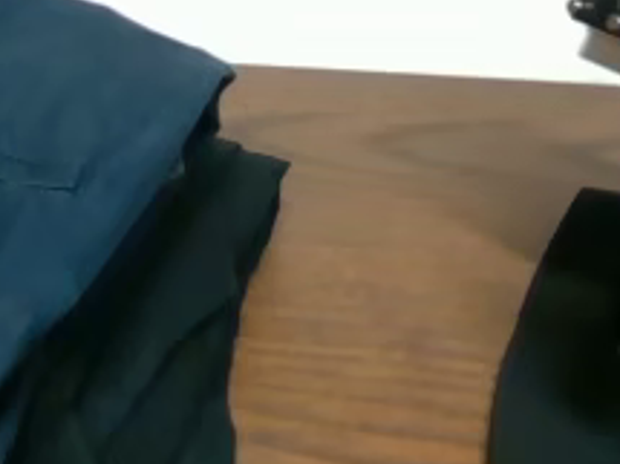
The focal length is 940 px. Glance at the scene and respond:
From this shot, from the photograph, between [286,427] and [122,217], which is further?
[286,427]

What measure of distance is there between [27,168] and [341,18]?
0.342m

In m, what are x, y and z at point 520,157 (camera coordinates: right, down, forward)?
(0.116, -0.042, 0.518)

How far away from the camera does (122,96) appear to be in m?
0.308

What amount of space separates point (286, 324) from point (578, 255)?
0.441 feet

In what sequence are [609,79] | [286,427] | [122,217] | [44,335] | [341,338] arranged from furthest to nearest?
[609,79], [341,338], [286,427], [122,217], [44,335]

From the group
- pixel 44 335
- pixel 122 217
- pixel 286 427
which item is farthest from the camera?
pixel 286 427

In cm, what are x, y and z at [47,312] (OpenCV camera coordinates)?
(-6.9, 2.1, 24.5)

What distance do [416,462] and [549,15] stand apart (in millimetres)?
348

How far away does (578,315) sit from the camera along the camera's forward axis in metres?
0.388

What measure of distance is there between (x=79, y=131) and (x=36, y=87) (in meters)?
0.026

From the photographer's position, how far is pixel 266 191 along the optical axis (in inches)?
15.84

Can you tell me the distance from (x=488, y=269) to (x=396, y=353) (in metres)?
0.076

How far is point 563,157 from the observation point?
20.49 inches

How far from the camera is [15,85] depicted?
0.997ft

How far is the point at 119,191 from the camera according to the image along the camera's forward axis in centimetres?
27.9

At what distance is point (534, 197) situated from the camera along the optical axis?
0.483 meters

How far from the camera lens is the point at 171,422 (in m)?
0.296

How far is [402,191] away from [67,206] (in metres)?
0.241

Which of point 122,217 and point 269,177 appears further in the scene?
point 269,177

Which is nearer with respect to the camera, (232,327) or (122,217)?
(122,217)

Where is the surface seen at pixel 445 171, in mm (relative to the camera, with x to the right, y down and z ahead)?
(72, -32, 500)

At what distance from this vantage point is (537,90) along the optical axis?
1.945ft
